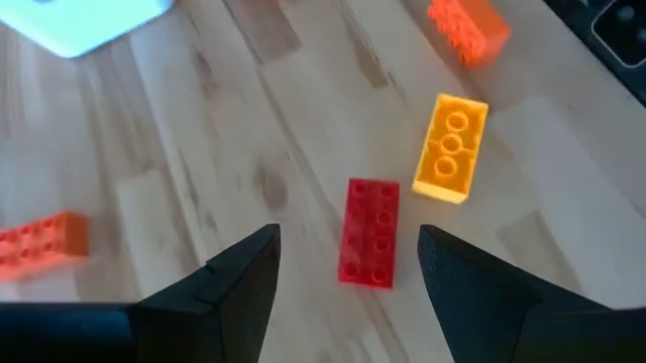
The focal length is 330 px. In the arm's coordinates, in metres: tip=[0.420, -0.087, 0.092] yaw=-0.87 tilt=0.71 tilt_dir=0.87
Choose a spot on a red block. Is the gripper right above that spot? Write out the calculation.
Red block: pixel (368, 231)
Spot straight below the gripper: (364, 266)
Offset right in the image ~ 0.004 m
Offset up in the image ~ 0.020 m
Image right, in the arm's axes = (cos(yaw), sin(yaw)) = (cos(-0.87), sin(-0.87)) = (0.645, -0.764)
Image up, in the arm's axes = (-sin(yaw), cos(yaw)) = (0.764, 0.645)
Move = offset right * image right + offset up * image up = 0.004 * (0.645, -0.764) + 0.020 * (0.764, 0.645) = (0.018, 0.010) m
Target = tip + move = (0.420, -0.087) + (0.018, 0.010) = (0.438, -0.077) m
Length of the move = sqrt(0.018**2 + 0.010**2) = 0.021 m
Lined up (within 0.02 m)? 0.021 >= 0.02, so no
